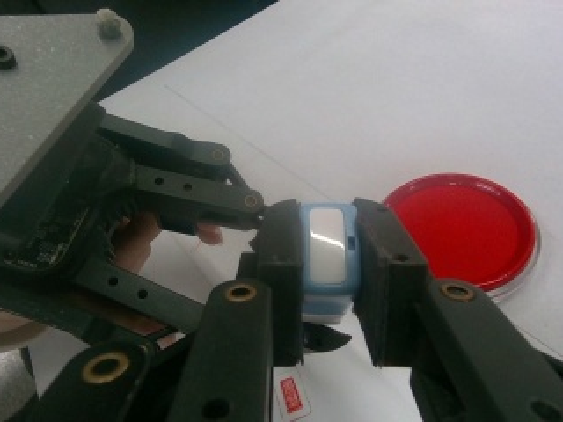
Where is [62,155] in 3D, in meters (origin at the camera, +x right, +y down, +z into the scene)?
(-0.056, -0.014, 0.098)

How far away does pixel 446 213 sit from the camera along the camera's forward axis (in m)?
0.200

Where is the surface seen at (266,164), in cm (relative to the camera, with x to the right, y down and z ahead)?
(-1.1, -3.5, 29.0)

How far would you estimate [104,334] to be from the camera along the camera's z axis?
117 mm

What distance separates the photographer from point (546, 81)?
0.265m

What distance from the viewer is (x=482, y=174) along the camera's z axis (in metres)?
0.227

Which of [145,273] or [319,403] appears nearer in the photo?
[319,403]

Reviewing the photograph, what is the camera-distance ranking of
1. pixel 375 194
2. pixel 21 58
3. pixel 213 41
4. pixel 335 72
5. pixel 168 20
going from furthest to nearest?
pixel 168 20, pixel 213 41, pixel 335 72, pixel 375 194, pixel 21 58

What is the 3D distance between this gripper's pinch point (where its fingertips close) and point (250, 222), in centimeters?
4.3

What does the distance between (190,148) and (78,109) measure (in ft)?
0.210

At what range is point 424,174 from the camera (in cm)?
24.0

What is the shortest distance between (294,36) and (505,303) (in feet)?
1.160

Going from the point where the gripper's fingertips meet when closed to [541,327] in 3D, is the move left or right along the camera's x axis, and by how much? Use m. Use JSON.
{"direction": "right", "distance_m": 0.102}

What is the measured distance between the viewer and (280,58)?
0.395 m

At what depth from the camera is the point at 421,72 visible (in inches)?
12.36

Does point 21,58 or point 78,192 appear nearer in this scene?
point 21,58

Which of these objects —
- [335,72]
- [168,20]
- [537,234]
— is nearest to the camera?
[537,234]

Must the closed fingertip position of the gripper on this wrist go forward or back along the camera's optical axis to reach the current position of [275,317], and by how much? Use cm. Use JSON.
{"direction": "back", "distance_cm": 3.5}

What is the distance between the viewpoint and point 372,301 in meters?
0.079

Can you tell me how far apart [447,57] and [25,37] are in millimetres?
321

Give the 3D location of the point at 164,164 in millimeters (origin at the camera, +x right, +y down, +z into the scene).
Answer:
(-44, -18, 147)

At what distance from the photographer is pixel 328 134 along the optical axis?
293mm

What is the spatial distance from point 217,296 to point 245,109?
0.301 meters

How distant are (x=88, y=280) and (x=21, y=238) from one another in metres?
0.032

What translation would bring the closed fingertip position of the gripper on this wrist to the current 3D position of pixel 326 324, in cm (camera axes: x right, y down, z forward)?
(0.3, 3.1, 1.4)

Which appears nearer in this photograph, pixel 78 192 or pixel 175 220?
pixel 78 192

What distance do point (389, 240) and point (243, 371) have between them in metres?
0.042
